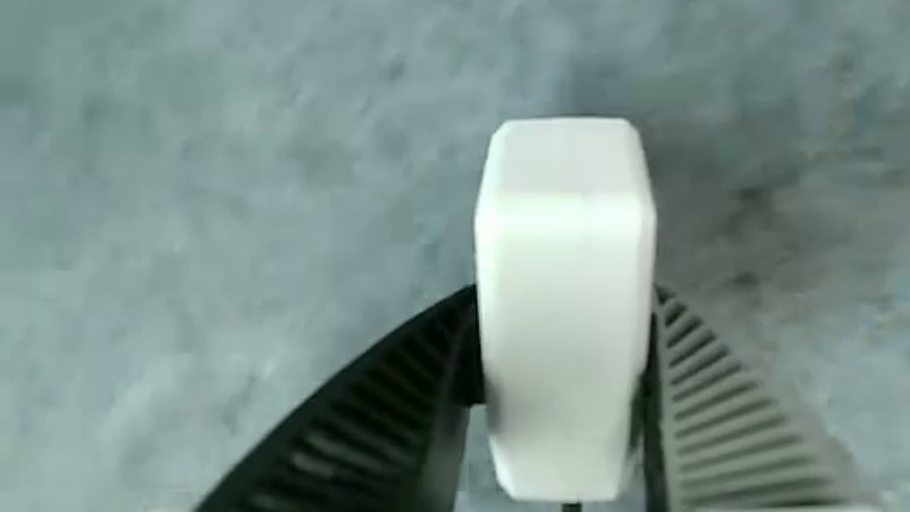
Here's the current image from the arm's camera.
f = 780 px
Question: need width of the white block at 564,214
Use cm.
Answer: 2.2cm

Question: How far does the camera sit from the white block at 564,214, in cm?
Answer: 9.2cm

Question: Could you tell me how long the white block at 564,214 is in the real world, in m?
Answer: 0.056m

